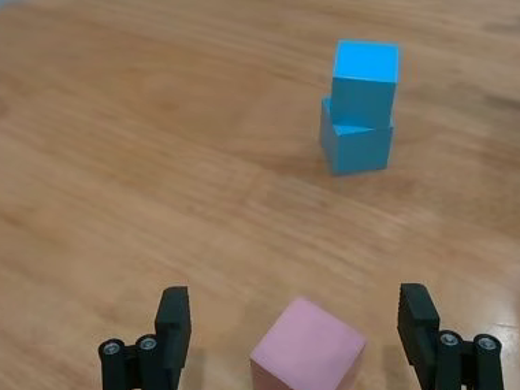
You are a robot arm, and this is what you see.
Question: Give your best guess for how wide the light blue block near column 366, row 66 is. Round it. Use a full sentence.
Answer: The light blue block near column 366, row 66 is roughly 1 inch across.

Question: How far away from the viewer does the pink block near column 308, row 356 sit? Round it. Use a full sentence.
Answer: From the viewpoint of this photo, the pink block near column 308, row 356 is 7 inches away.

